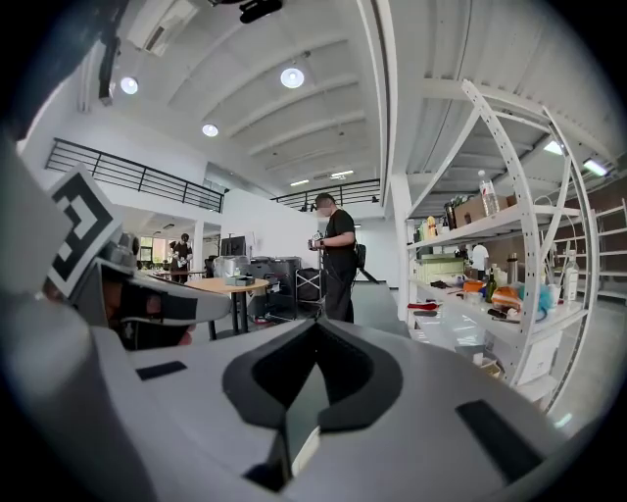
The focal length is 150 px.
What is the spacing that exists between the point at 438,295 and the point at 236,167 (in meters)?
7.07

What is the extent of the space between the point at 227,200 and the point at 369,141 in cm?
568.8

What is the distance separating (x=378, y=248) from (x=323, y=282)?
314.9 centimetres

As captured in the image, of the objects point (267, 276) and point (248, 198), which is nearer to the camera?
point (267, 276)

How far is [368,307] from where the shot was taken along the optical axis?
2.68m

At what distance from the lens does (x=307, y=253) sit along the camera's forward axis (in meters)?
3.43

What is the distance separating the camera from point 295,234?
3591mm

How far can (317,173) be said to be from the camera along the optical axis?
268.25 inches

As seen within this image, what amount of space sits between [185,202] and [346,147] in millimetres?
6142

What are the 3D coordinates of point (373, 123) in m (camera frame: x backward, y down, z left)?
(-3.543, -3.770, -1.742)

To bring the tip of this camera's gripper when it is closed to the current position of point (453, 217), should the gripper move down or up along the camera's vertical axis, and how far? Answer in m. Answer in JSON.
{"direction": "up", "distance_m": 0.244}

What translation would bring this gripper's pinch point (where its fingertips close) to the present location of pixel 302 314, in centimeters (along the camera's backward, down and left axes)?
(-199.0, 93.3, 19.7)

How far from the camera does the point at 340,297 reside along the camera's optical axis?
4.492ft

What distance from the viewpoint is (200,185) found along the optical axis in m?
4.15

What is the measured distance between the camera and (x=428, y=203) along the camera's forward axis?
1275mm

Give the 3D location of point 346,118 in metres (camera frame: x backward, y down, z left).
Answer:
(-3.881, -4.217, -0.985)

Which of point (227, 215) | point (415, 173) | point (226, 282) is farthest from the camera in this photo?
point (227, 215)

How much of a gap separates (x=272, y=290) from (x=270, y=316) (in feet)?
1.42

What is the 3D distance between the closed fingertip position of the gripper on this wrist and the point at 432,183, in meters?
1.30

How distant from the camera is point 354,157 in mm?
5722

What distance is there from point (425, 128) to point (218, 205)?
6509 millimetres

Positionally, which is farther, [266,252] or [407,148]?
[266,252]

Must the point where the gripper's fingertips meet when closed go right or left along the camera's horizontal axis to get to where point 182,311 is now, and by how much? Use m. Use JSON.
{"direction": "left", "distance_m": 0.095}

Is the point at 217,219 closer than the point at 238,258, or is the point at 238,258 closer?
the point at 238,258

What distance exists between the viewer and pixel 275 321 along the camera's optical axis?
1879 mm

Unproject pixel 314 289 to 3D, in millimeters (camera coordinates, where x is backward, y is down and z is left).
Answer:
(-2586, 744, 18)

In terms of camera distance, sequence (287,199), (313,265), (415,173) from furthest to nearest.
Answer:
(287,199) → (313,265) → (415,173)
